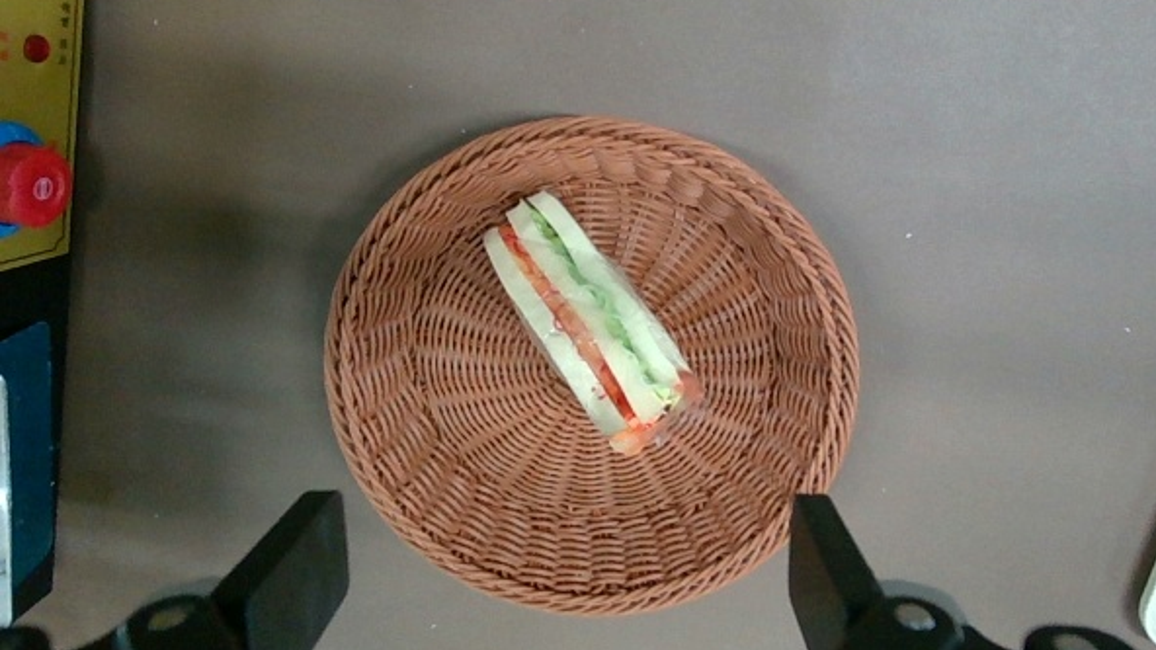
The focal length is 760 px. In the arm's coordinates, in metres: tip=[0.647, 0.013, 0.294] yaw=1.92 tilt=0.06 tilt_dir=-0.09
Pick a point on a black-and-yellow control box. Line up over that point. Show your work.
Black-and-yellow control box: at (36, 18)
Going straight down, the gripper lands at: (616, 262)
Gap right in the picture ≈ -0.284 m
Gap up in the picture ≈ 0.125 m
Picture right, in the arm's axes = (cos(yaw), sin(yaw)) = (cos(1.92), sin(1.92)) = (-0.342, 0.940)
Picture up, in the arm's axes = (-sin(yaw), cos(yaw)) = (-0.940, -0.342)
Move = gap right × picture right + gap up × picture up = -0.284 × (-0.342, 0.940) + 0.125 × (-0.940, -0.342) = (-0.020, -0.310) m
New position = tip + move = (0.647, 0.013) + (-0.020, -0.310) = (0.627, -0.297) m
Distance to move = √((-0.020)² + (-0.310)²) = 0.311 m
Already lined up (within 0.02 m)? 0.311 ≥ 0.02, so no
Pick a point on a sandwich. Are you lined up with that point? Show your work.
Sandwich: at (586, 315)
Going straight down, the gripper lands at: (616, 262)
Gap right in the picture ≈ -0.013 m
Gap up in the picture ≈ -0.019 m
Picture right, in the arm's axes = (cos(yaw), sin(yaw)) = (cos(1.92), sin(1.92)) = (-0.342, 0.940)
Picture up, in the arm's axes = (-sin(yaw), cos(yaw)) = (-0.940, -0.342)
Move = gap right × picture right + gap up × picture up = -0.013 × (-0.342, 0.940) + (-0.019) × (-0.940, -0.342) = (0.022, -0.006) m
New position = tip + move = (0.647, 0.013) + (0.022, -0.006) = (0.669, 0.007) m
Distance to move = √(0.022² + (-0.006)²) = 0.023 m
Lined up (within 0.02 m)? 0.023 ≥ 0.02, so no
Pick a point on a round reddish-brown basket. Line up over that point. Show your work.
Round reddish-brown basket: at (430, 428)
Going straight down, the gripper lands at: (616, 262)
Gap right in the picture ≈ -0.118 m
Gap up in the picture ≈ -0.117 m
Picture right, in the arm's axes = (cos(yaw), sin(yaw)) = (cos(1.92), sin(1.92)) = (-0.342, 0.940)
Picture up, in the arm's axes = (-sin(yaw), cos(yaw)) = (-0.940, -0.342)
Move = gap right × picture right + gap up × picture up = -0.118 × (-0.342, 0.940) + (-0.117) × (-0.940, -0.342) = (0.150, -0.071) m
New position = tip + move = (0.647, 0.013) + (0.150, -0.071) = (0.797, -0.058) m
Distance to move = √(0.150² + (-0.071)²) = 0.166 m
Already lined up (within 0.02 m)? 0.166 ≥ 0.02, so no
